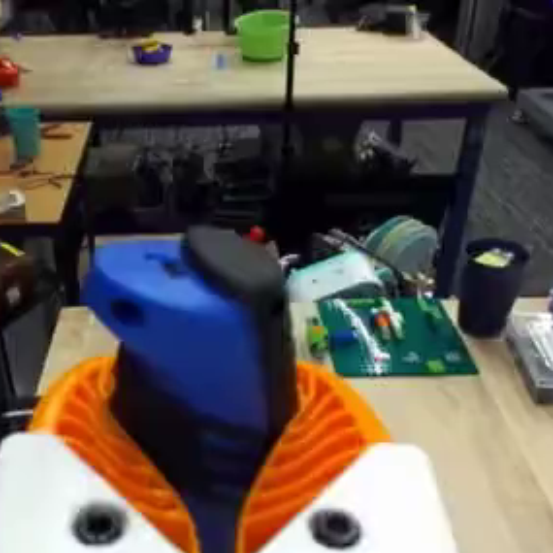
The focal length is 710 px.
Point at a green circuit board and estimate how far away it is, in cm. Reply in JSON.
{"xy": [427, 352], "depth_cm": 86.3}
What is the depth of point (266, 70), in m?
2.336
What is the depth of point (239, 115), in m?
2.102
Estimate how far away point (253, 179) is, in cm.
275.8
